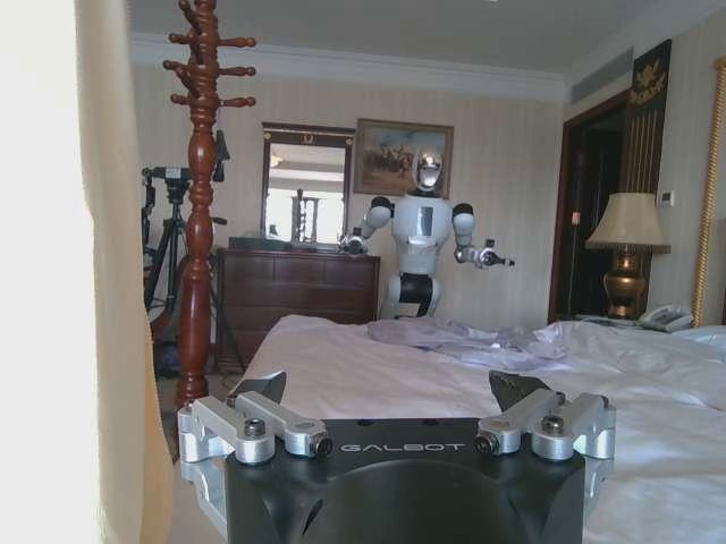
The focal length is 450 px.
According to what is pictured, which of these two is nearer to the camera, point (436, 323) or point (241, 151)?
point (436, 323)

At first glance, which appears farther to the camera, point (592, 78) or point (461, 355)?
point (592, 78)

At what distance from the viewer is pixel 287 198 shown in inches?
141.68

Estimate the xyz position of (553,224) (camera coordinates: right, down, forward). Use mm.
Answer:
(1621, -460, 3852)

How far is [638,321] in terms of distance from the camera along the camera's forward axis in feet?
7.709

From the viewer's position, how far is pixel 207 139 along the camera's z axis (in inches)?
51.51

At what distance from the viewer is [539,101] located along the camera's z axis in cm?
377.6

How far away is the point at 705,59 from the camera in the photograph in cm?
237.8

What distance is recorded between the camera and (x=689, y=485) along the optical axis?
2.008ft

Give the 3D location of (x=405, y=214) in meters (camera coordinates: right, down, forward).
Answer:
(0.191, -0.302, 2.129)

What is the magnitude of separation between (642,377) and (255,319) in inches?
100.18

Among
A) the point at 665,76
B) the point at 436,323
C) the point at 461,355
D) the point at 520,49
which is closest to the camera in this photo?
the point at 461,355

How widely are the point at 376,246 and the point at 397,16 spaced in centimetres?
168.8

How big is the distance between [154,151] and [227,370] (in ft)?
6.027

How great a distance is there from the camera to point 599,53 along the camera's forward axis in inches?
128.49

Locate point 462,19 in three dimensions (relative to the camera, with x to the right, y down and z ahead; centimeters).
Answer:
(65.4, -174.6, 299.6)

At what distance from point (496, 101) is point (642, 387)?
3251 millimetres

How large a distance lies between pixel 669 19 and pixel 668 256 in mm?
1413

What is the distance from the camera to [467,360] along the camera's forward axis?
4.120ft

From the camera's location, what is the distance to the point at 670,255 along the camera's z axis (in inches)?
99.86

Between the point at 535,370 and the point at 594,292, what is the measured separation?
2.828 m

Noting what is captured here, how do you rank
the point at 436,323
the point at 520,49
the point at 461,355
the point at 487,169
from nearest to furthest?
the point at 461,355 < the point at 436,323 < the point at 520,49 < the point at 487,169

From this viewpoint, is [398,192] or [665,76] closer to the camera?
[665,76]
